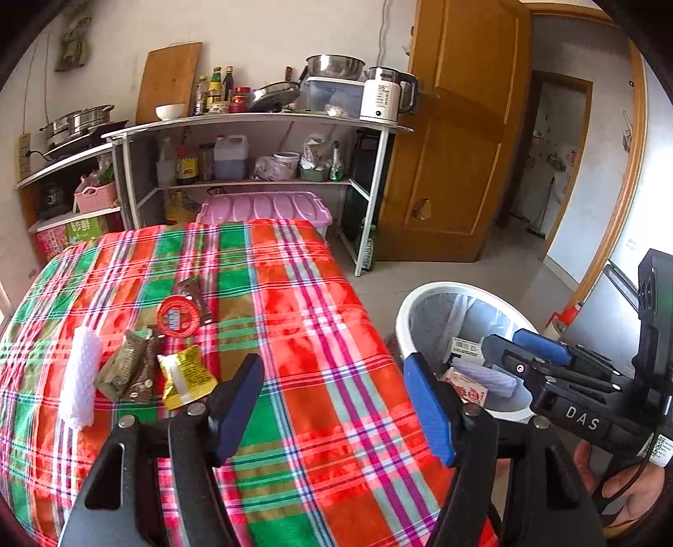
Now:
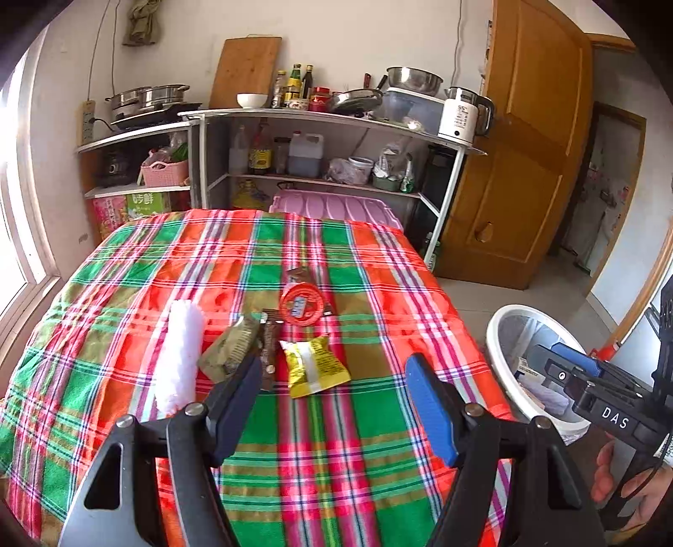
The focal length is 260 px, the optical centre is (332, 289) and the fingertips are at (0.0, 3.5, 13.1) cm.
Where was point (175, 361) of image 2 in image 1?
[72, 384]
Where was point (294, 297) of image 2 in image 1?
[167, 310]
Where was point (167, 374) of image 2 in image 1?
[67, 397]
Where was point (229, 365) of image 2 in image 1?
[117, 383]
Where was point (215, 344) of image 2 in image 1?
[107, 364]
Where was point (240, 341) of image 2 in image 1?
[125, 359]
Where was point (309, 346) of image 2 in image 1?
[175, 358]
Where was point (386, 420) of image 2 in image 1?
[258, 430]
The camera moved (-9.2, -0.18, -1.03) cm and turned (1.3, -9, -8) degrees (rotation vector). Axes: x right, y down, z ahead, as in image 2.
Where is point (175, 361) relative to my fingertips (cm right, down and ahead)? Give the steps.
Same point in image 1: (72, 384)
Lens distortion: too large to triangulate
Depth by eye ~ 16.6 cm
Right of the camera ~ -12.0 cm
Down from the camera ~ 5.4 cm
From the fingertips = (right, down, depth) - fingertips = (-12.0, 5.4, 16.6) - (0.0, 3.5, 13.1) = (-12.0, 1.9, 3.5) cm
Would closing now pinch that exact spot? no
